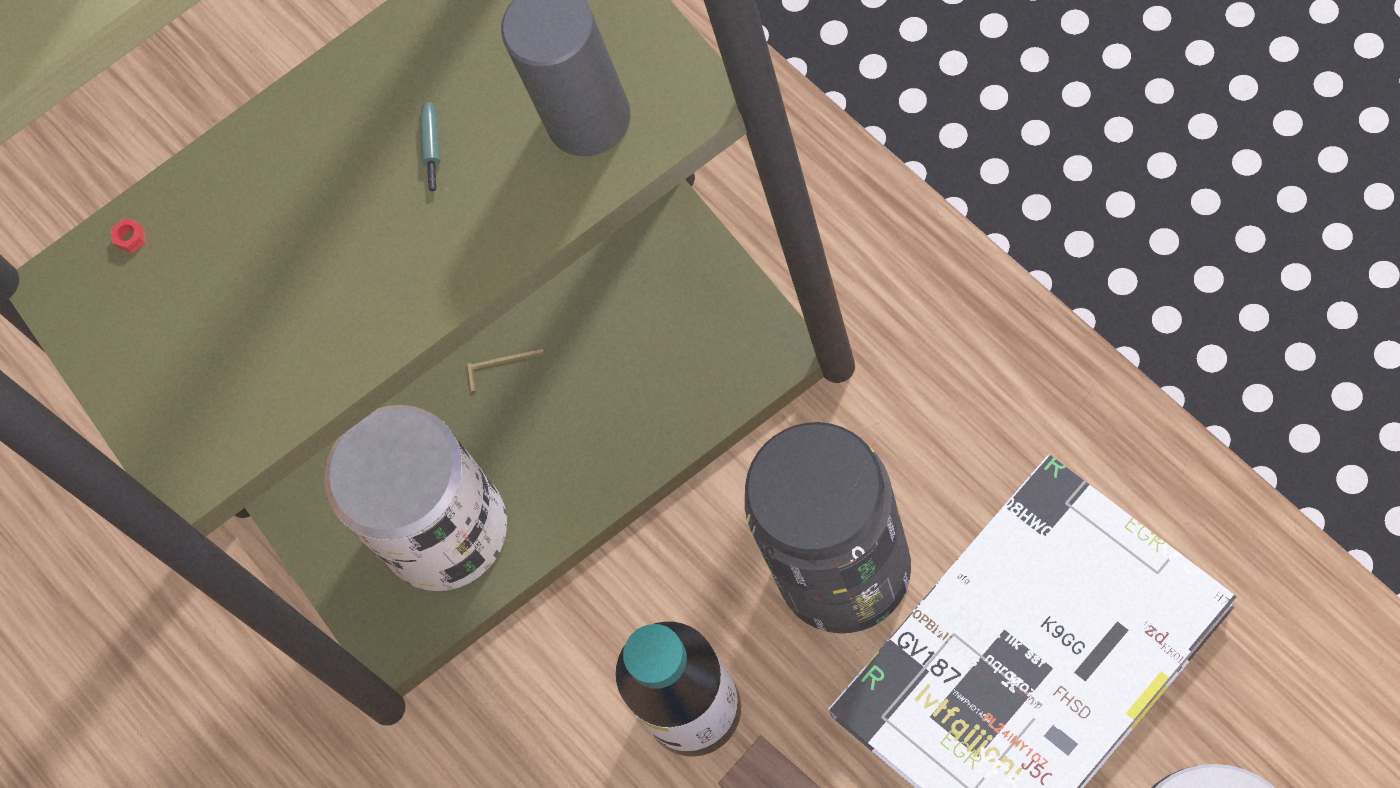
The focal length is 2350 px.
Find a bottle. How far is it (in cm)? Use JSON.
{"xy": [678, 688], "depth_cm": 118.6}
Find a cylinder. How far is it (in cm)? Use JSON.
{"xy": [567, 73], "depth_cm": 97.2}
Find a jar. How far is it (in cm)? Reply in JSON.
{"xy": [828, 527], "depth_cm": 115.3}
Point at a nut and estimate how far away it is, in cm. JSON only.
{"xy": [122, 230], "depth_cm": 106.4}
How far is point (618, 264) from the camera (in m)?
1.370
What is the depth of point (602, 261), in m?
1.372
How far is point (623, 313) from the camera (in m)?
1.359
